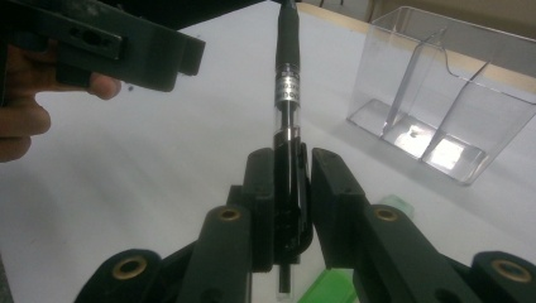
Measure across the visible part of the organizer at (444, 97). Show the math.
Physical size ≈ 11.9 cm
Edge pixels: (427, 163), (464, 23)
Size in pixels = √((464 − 427)² + (163 − 23)²) = 145 px
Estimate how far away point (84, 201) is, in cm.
22.1
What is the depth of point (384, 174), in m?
0.24
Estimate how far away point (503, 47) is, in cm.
21.1
